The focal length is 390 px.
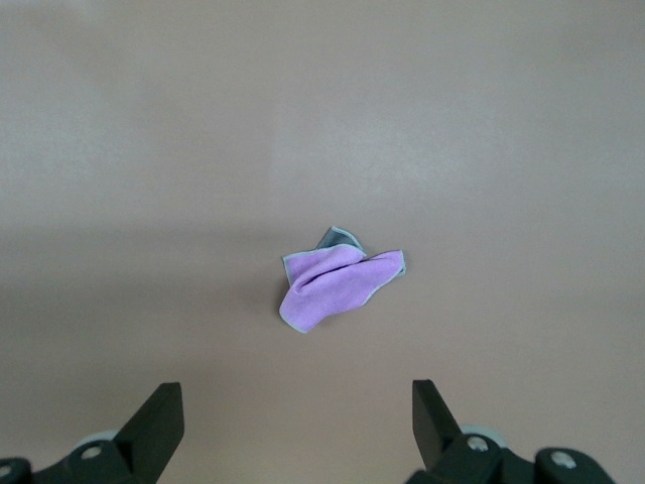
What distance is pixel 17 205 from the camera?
61.3 centimetres

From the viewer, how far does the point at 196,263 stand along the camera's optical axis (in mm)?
629

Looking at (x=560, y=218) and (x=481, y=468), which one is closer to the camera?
(x=481, y=468)

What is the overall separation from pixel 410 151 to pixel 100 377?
0.633m

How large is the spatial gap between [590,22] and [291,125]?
473 millimetres

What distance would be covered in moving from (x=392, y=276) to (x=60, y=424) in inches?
24.33

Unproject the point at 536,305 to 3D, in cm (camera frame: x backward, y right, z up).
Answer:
(-64.1, 35.0, -10.2)

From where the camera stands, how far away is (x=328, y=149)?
0.605 metres

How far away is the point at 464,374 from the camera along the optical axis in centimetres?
65.8

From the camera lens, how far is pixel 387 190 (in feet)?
2.018

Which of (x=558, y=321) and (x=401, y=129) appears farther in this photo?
(x=558, y=321)

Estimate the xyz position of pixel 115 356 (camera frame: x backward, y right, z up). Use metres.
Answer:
(-0.649, -0.351, -0.189)

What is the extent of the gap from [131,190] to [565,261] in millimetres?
707

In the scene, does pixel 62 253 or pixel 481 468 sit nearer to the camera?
pixel 481 468

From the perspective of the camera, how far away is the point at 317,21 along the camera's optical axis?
579mm

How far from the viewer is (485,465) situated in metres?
0.096

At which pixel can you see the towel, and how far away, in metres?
(334, 286), 0.587 metres

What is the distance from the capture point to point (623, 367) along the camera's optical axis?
65.6 centimetres
